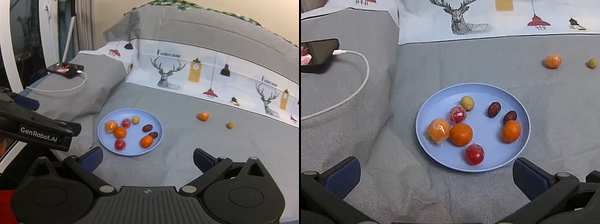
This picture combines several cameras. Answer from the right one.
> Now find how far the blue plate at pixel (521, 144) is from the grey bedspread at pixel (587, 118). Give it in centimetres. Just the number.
16.6
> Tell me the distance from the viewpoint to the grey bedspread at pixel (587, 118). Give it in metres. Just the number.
0.397
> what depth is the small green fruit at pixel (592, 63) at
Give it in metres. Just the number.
0.492
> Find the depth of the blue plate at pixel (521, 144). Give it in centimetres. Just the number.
36.7
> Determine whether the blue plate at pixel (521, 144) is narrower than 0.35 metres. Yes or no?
Yes.
